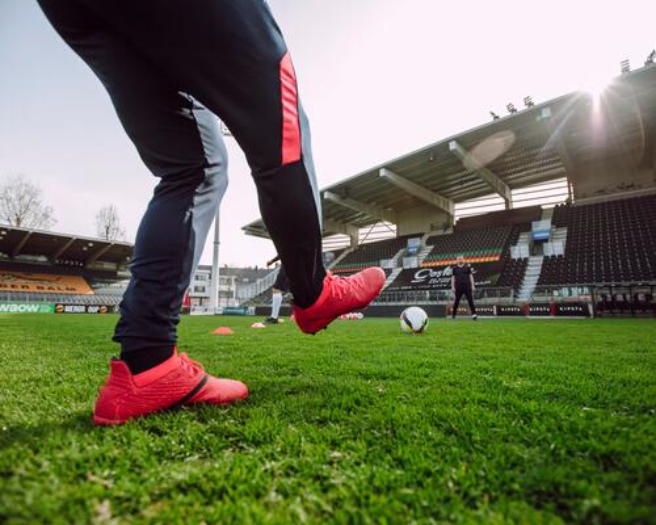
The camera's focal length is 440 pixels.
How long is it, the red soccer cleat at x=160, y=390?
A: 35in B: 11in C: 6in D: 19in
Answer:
B
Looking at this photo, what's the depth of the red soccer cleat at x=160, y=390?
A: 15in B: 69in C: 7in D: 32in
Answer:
D
